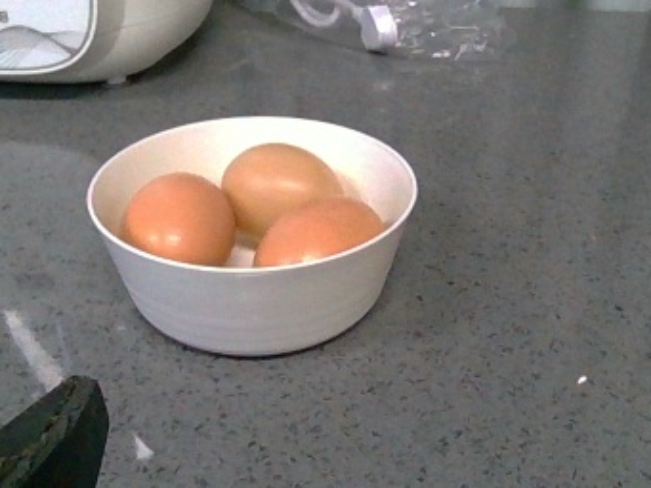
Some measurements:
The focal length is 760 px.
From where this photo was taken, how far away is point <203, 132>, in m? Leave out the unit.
0.320
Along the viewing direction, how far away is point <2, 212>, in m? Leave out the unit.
0.357
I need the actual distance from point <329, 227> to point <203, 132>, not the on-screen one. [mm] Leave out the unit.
90
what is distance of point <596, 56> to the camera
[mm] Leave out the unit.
569
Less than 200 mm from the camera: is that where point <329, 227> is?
No
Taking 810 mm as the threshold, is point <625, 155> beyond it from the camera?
No
